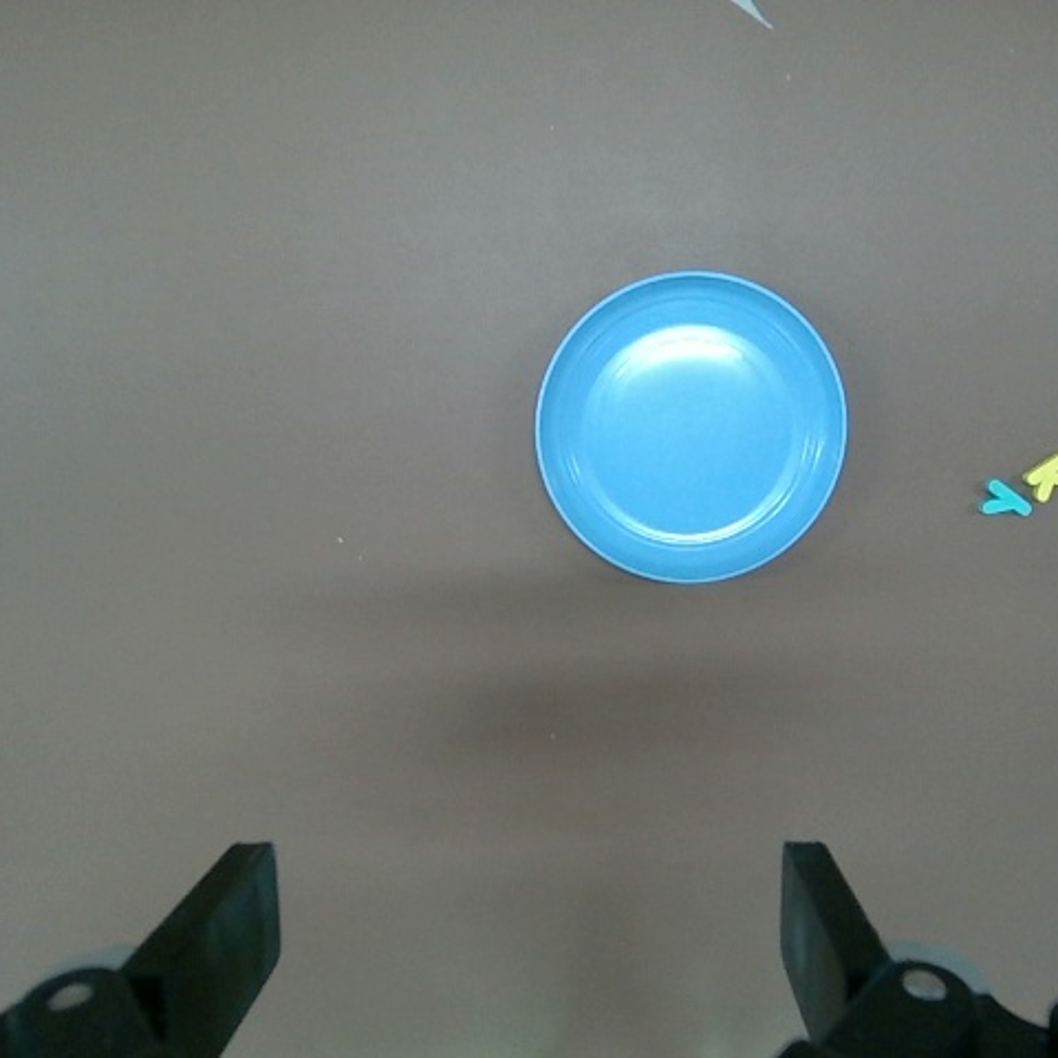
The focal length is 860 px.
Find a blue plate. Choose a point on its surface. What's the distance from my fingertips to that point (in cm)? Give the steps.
Where the fingertips would meet: at (532, 861), depth ~ 16.4 cm
Blue plate: at (691, 413), depth ~ 55.9 cm
Ahead = object depth - fingertip depth = 55.9 - 16.4 = 39.5 cm
Right of the fingertips ~ 7.9 cm
Down from the fingertips ~ -14.4 cm
Straight-line distance = sqrt(ahead**2 + right**2 + down**2) = sqrt(39.5**2 + 7.9**2 + (-14.4)**2) = 42.8 cm
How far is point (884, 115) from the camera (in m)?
0.530
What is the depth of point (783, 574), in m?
0.582
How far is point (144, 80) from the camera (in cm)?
53.5
